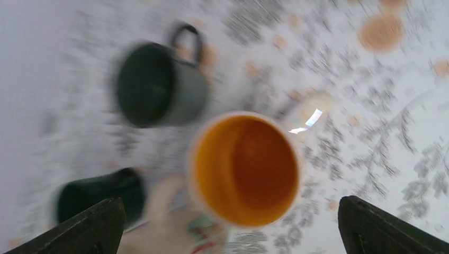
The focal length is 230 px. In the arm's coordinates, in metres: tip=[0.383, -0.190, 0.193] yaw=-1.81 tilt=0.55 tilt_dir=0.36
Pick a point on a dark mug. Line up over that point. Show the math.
Dark mug: pixel (161, 84)
Where the gripper would land: (280, 157)
Gap right in the picture ≈ -0.156 m
Gap up in the picture ≈ 0.094 m
Picture right, in the arm's axes = (cos(yaw), sin(yaw)) = (cos(-1.81), sin(-1.81)) = (-0.237, -0.972)
Picture up, in the arm's axes = (-sin(yaw), cos(yaw)) = (0.972, -0.237)
Move = gap right × picture right + gap up × picture up = -0.156 × (-0.237, -0.972) + 0.094 × (0.972, -0.237) = (0.128, 0.129) m
Goal = tip + move = (0.383, -0.190) + (0.128, 0.129) = (0.511, -0.061) m
Distance to move = √(0.128² + 0.129²) = 0.182 m
Lined up before moving (within 0.02 m)? 0.182 ≥ 0.02, so no
